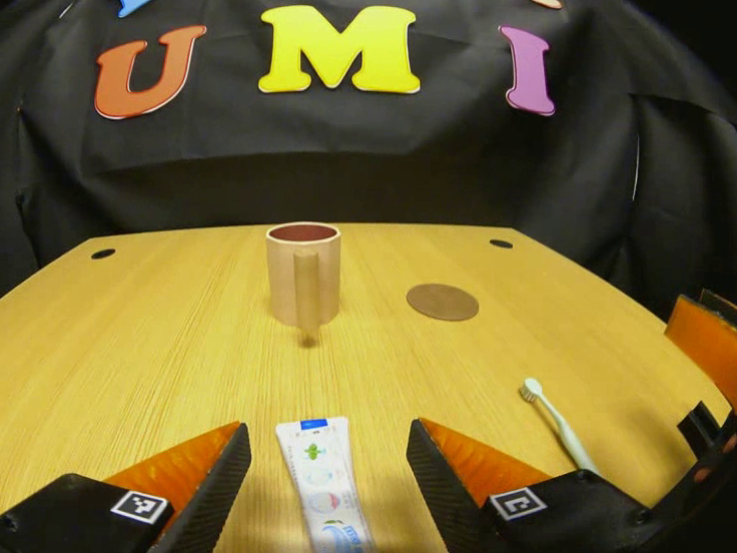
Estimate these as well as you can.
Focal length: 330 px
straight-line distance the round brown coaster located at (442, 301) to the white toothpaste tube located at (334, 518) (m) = 0.282
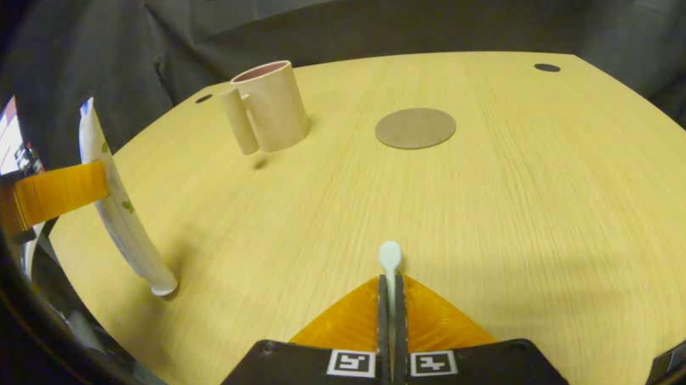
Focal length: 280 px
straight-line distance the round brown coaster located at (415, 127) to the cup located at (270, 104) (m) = 0.175
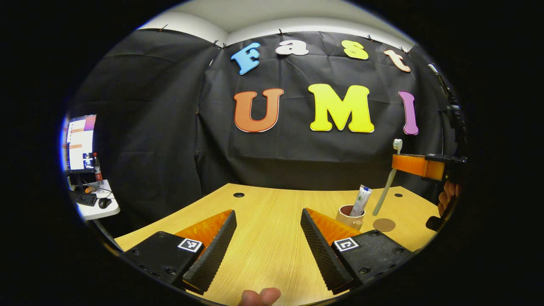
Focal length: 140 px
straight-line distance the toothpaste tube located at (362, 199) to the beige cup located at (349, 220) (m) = 0.061
